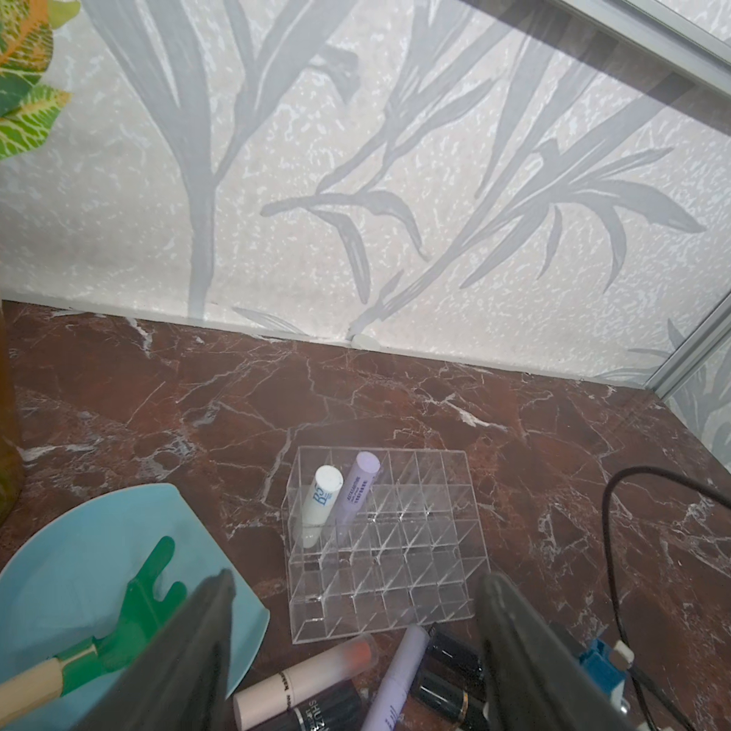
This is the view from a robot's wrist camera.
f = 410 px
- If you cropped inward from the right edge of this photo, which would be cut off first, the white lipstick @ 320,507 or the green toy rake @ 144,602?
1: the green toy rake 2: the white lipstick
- 2
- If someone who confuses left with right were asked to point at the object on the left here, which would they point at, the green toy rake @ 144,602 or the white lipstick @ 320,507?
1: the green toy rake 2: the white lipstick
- 2
